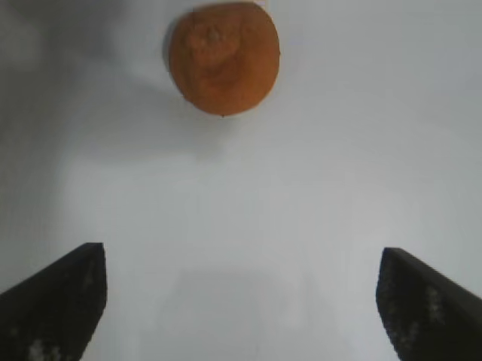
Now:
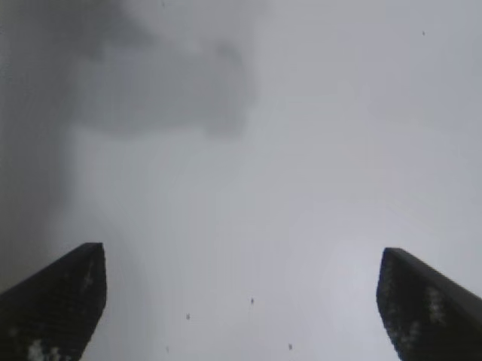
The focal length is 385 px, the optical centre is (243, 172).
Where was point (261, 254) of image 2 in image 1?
[273, 187]
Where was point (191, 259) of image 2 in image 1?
[201, 189]
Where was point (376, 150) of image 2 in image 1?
[394, 79]
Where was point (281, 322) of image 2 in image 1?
[291, 260]
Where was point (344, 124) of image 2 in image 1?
[362, 52]
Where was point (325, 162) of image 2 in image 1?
[342, 91]
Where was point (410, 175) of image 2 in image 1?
[429, 107]
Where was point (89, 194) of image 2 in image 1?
[100, 116]
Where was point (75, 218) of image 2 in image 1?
[85, 141]
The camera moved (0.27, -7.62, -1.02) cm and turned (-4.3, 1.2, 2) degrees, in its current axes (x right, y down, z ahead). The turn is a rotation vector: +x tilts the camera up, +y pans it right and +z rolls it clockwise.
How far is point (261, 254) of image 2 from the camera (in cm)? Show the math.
In image 1: (273, 187)
Lens distortion: small
Without the rotation = (273, 187) rotated by (4.3, -1.2, -2) degrees = (265, 157)
Disparity in y = 157 − 254 = -97 px
Pixels from centre = 157 − 172 = -15 px
Depth = (focal length × move down − pixels from centre × move ahead) ÷ disparity = (385 × (-7.62) − (-15) × (-1.02)) ÷ (-97) = (-2933.7 − 15.3) ÷ (-97) = -2949 ÷ (-97) = 30.4 cm
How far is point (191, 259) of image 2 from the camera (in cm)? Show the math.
In image 1: (201, 189)
Lens distortion: small
Without the rotation = (201, 189) rotated by (4.3, -1.2, -2) degrees = (193, 162)
Disparity in y = 162 − 259 = -97 px
Pixels from centre = 162 − 172 = -10 px
Depth = (focal length × move down − pixels from centre × move ahead) ÷ disparity = (385 × (-7.62) − (-10) × (-1.02)) ÷ (-97) = (-2933.7 − 10.2) ÷ (-97) = -2943.9 ÷ (-97) = 30.3 cm
